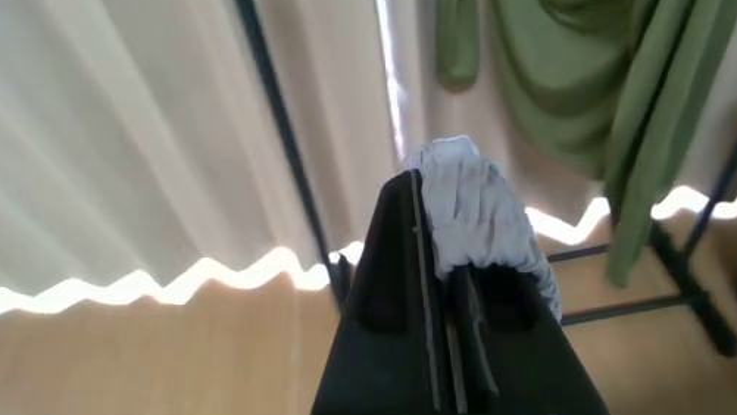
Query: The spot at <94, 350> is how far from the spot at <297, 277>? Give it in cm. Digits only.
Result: 52.4
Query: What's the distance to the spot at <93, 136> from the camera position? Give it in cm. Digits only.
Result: 88.3
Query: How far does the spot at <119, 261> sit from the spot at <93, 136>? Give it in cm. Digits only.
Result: 37.5
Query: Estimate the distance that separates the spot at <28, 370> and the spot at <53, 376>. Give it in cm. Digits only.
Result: 7.6
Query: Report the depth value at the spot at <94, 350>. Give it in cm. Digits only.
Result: 120.0
